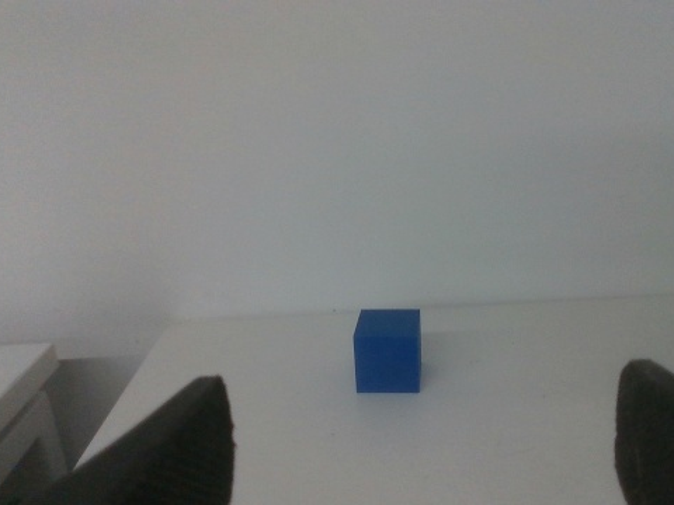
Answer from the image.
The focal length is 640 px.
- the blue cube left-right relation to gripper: Left.
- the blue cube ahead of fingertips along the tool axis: 35.2 centimetres.
